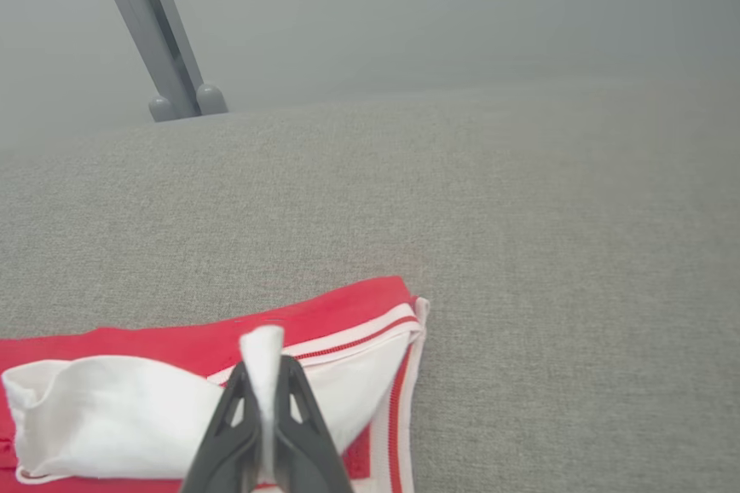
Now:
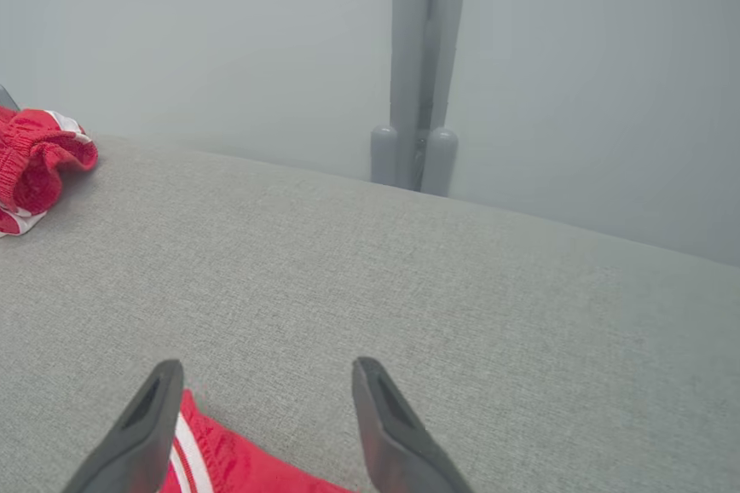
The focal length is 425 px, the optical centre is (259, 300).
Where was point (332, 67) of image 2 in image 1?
[87, 53]
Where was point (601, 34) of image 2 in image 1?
out of view
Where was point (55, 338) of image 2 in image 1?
out of view
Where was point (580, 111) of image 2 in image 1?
[292, 29]
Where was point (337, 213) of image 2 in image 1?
[66, 152]
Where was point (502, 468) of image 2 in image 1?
[170, 277]
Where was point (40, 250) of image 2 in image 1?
out of view
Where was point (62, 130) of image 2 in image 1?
out of view
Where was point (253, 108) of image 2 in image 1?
[43, 115]
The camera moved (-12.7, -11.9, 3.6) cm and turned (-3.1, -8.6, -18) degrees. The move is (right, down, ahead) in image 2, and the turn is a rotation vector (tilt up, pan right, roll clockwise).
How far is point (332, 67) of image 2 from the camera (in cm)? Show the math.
In image 1: (87, 53)
Lens distortion: small
With the camera's turn undone = (87, 53) rotated by (3.1, 8.6, 18) degrees = (238, -1)
Shift in x = 238 - 332 = -94 px
Pixels from centre = 238 - 259 = -21 px
Depth = (focal length * move right - pixels from centre * move ahead) / shift = (425 * (-12.7) - (-21) * 3.6) / (-94) = (-5397.5 - (-75.6)) / (-94) = -5321.9 / (-94) = 56.6 cm
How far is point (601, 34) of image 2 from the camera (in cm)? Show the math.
In image 1: out of view, so can't triangulate
Depth ~ 39.0 cm
